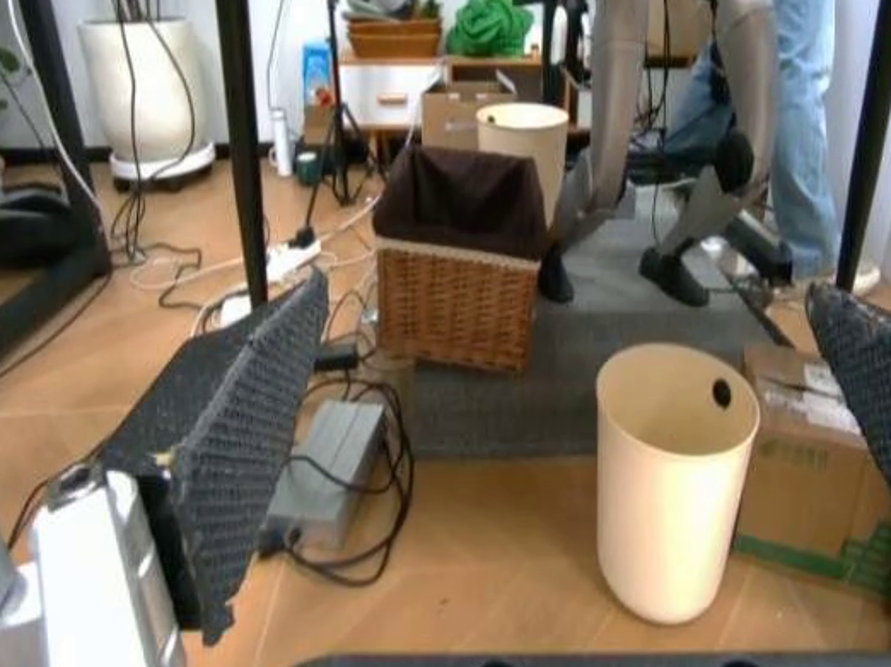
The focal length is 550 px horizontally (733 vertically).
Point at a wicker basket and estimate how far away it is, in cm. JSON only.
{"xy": [456, 306], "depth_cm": 105.3}
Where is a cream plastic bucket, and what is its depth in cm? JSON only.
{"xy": [669, 577], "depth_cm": 76.8}
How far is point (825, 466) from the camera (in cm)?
81.5
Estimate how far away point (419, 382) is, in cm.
108.0
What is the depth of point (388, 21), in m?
2.285
